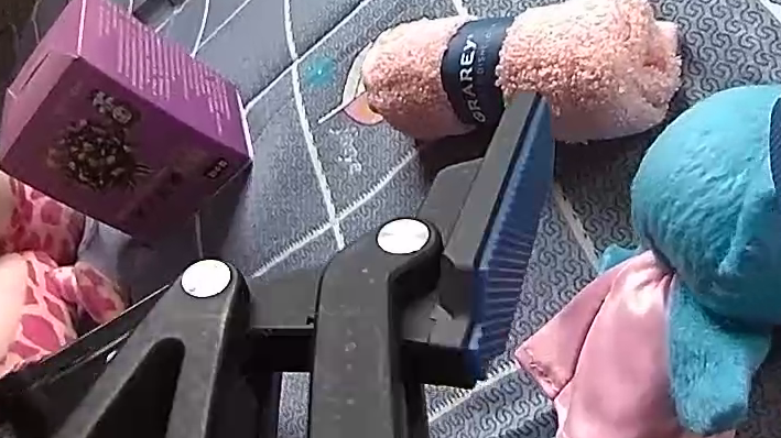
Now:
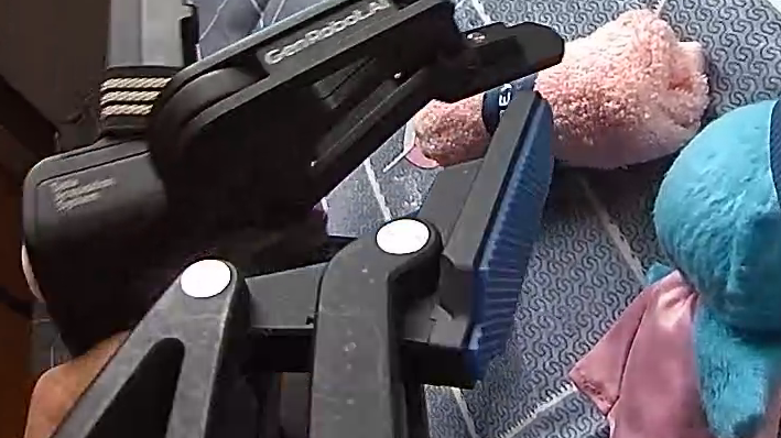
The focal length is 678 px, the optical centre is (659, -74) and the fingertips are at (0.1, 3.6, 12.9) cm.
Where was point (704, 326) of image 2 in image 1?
[680, 311]
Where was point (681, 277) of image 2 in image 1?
[655, 259]
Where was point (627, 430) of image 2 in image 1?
[584, 417]
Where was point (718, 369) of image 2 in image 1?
[696, 356]
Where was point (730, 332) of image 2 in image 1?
[709, 319]
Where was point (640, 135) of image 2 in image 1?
[611, 110]
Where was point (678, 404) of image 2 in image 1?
[647, 391]
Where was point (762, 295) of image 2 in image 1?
[751, 282]
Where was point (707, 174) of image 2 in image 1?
[703, 150]
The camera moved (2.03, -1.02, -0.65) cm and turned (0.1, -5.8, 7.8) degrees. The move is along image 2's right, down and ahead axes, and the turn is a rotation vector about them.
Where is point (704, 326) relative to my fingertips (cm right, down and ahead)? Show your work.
Match in image 1: (680, 311)
Lens distortion: large, but it mostly cancels out here
Corrected for the turn = (680, 311) rotated by (-0.1, 5.8, -7.8) degrees = (802, 306)
Parallax in x = 802 − 704 = 98 px
Pixels from centre = 802 − 659 = 143 px
Depth = (focal length × move right − pixels from centre × move ahead) / parallax = (678 × 2.03 − 143 × (-0.65)) / 98 = (1376.34 − (-92.95)) / 98 = 1469.29 / 98 = 15.0 cm
Right of the camera ≈ 1.1 cm
Down from the camera ≈ 10.1 cm
Offset = (right, down, depth) − fingertips = (1.1, 10.1, 15.0) − (0.1, 3.6, 12.9) = (1.0, 6.5, 2.1) cm
Would the fingertips close on that exact spot? no
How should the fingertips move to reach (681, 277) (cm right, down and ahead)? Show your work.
Match in image 1: (655, 259)
Lens distortion: large, but it mostly cancels out here
Corrected for the turn = (655, 259) rotated by (-0.1, 5.8, -7.8) degrees = (769, 256)
Parallax in x = 769 − 681 = 88 px
Pixels from centre = 769 − 659 = 110 px
Depth = (focal length × move right − pixels from centre × move ahead) / parallax = (678 × 2.03 − 110 × (-0.65)) / 88 = (1376.34 − (-71.5)) / 88 = 1447.84 / 88 = 16.5 cm
Right of the camera ≈ 0.6 cm
Down from the camera ≈ 9.5 cm
Offset = (right, down, depth) − fingertips = (0.6, 9.5, 16.5) − (0.1, 3.6, 12.9) = (0.5, 5.9, 3.6) cm
Would the fingertips close on that exact spot? no
